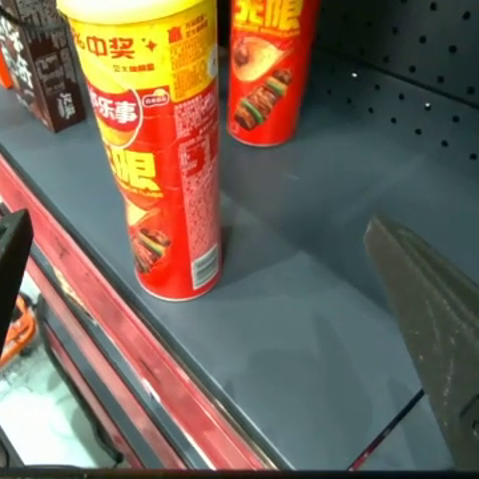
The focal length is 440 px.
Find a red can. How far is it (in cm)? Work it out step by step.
Position in the image: (272, 39)
Edges: (230, 70), (306, 74)
Size in the image = √((306 - 230)² + (74 - 70)²) = 76 px
Physical size ≈ 6.5 cm
Distance = focal length × physical size / size in the image = 440 × 6.5 / 76 = 37.6 cm
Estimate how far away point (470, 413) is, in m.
0.081
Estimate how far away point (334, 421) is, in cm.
26.0
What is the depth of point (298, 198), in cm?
37.6
